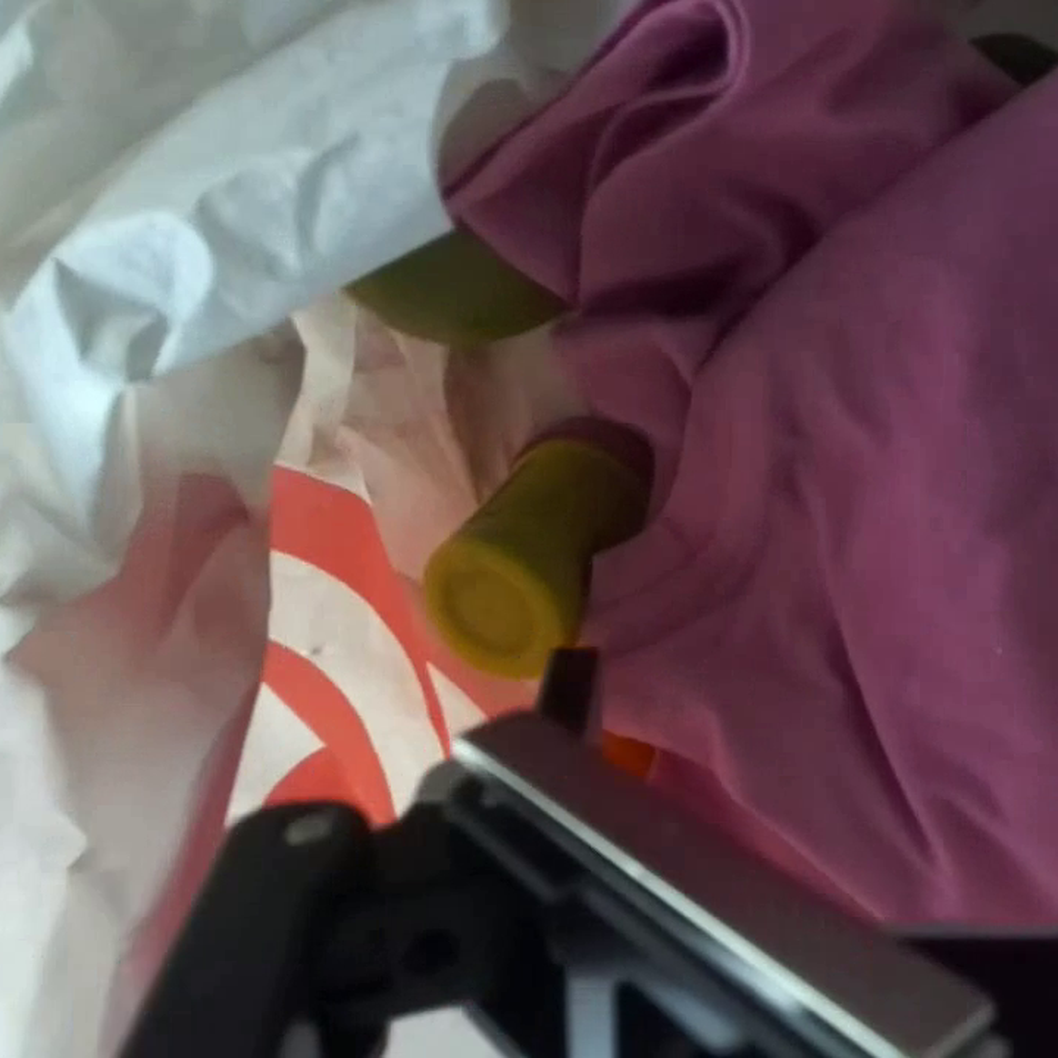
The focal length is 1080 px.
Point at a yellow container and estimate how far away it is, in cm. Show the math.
Location: (504, 575)
Edge pixels: (463, 656), (609, 448)
Size in pixels = sqrt((609 - 463)^2 + (656 - 448)^2) = 254 px
Actual size ≈ 6.2 cm
Depth = focal length * actual size / size in pixels = 1080 * 6.2 / 254 = 26.4 cm
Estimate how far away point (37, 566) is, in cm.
16.7
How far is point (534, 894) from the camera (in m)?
0.10
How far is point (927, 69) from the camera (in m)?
0.19
